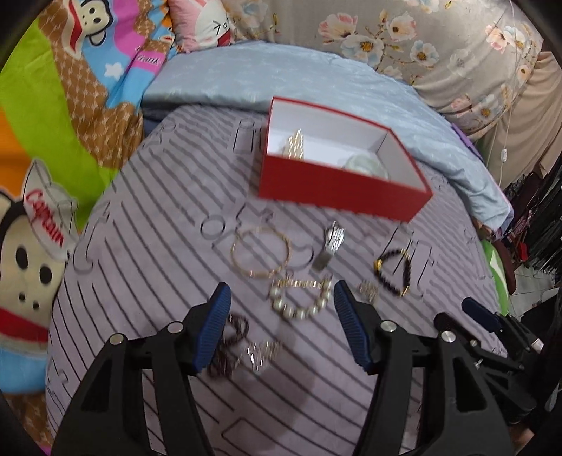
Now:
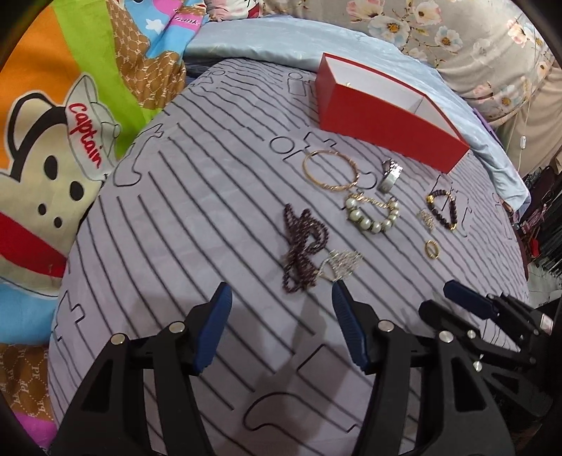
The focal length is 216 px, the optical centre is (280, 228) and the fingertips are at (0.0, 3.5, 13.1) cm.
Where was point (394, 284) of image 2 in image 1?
[317, 369]
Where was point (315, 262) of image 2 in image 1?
[235, 352]
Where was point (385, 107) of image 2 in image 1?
[324, 170]
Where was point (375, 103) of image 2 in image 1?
[312, 168]
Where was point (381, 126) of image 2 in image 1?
[324, 189]
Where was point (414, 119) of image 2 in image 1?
[361, 178]
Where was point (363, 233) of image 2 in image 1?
[287, 320]
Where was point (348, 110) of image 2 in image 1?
[283, 178]
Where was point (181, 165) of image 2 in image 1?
[122, 256]
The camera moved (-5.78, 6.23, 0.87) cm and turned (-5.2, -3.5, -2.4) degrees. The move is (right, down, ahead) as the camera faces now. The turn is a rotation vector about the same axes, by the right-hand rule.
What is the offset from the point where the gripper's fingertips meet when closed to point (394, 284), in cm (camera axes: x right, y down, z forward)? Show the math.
Same point in image 1: (317, 369)
Lens distortion: too large to triangulate
Depth by eye ~ 15.8 cm
Right of the camera ~ 9.5 cm
Down from the camera ~ 4.7 cm
From the fingertips = (right, down, depth) - fingertips = (9.5, 4.7, 15.8) - (0.0, 3.5, 13.1) = (9.5, 1.2, 2.7) cm
Between the fingers? no
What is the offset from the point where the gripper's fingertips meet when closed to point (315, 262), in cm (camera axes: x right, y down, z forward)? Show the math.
Same point in image 1: (235, 352)
Lens distortion: too large to triangulate
Depth by eye ~ 15.7 cm
Right of the camera = (x - centre x) * depth / focal length = (315 - 280) * 15.7 / 216 = 2.5 cm
Down from the camera = (y - centre y) * depth / focal length = (262 - 228) * 15.7 / 216 = 2.5 cm
From the fingertips = (right, down, depth) - fingertips = (2.5, 2.5, 15.7) - (0.0, 3.5, 13.1) = (2.5, -1.0, 2.6) cm
Between the fingers? no
